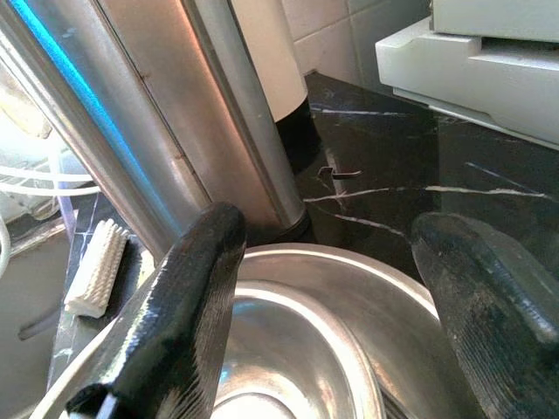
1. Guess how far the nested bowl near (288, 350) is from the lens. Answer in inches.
I'd estimate 6.3 inches.
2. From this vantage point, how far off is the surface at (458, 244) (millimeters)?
It's about 75 millimeters away.
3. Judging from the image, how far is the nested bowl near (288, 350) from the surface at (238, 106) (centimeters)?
Just about 12.1 centimeters.
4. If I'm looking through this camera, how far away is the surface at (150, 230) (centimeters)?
Somewhere near 20.5 centimeters.
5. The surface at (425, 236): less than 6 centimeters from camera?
No.
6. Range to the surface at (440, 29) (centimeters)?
It's about 34.5 centimeters away.
